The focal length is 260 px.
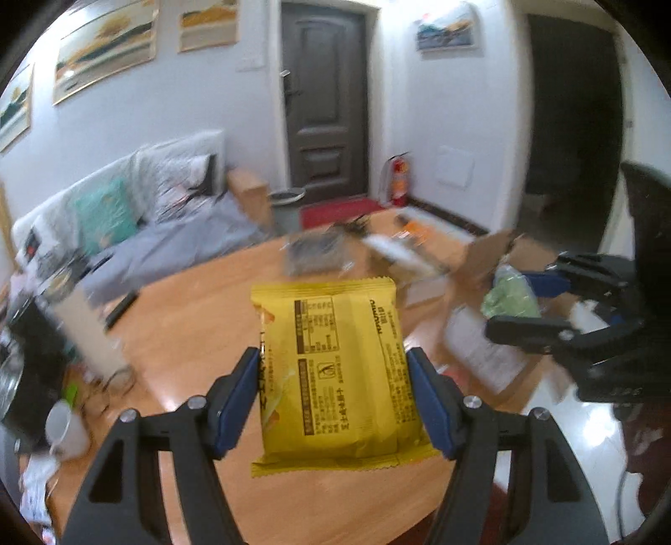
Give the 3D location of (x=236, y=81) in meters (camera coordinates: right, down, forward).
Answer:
(-0.651, -1.343, 1.229)

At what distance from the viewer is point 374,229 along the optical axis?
751 millimetres

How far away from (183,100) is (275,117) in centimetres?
67.5

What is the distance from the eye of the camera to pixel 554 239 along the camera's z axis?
1.78m

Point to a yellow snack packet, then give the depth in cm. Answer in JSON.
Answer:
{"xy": [336, 369], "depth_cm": 10.5}

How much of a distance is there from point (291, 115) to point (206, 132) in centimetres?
76.6

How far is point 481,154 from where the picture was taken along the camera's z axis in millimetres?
1473

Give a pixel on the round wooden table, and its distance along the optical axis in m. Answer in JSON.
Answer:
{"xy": [189, 319], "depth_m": 0.452}

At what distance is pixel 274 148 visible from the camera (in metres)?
1.64

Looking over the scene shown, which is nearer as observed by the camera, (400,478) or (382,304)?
(382,304)

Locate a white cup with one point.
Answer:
(67,428)

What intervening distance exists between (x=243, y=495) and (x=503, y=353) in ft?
1.16

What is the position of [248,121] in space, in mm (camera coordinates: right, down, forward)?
(-586, -1104, 1435)

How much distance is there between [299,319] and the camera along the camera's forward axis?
118mm

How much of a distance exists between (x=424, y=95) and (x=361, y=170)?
3.261ft

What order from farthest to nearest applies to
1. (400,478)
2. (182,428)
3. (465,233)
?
(465,233)
(400,478)
(182,428)

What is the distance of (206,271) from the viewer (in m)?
0.59

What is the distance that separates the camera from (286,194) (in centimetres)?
169.7

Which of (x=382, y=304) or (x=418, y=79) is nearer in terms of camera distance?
(x=382, y=304)

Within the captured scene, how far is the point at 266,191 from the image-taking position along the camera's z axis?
1056 millimetres
